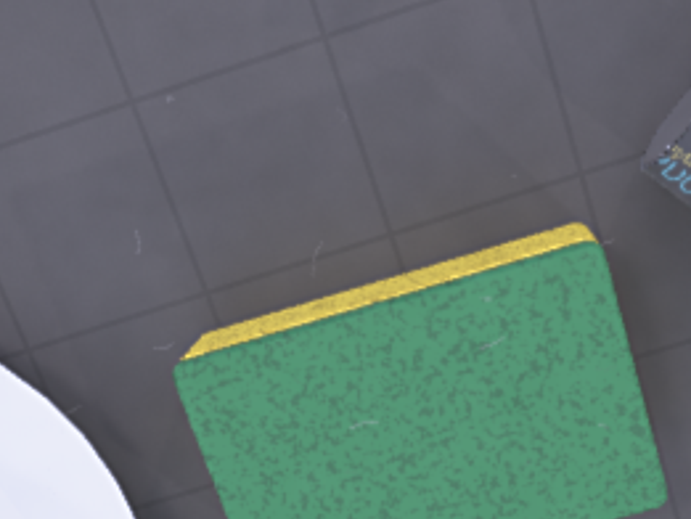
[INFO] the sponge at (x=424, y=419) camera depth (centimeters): 28
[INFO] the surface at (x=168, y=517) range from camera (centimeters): 33
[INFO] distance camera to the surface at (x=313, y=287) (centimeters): 31
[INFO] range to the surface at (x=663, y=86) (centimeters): 29
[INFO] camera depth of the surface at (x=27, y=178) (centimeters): 31
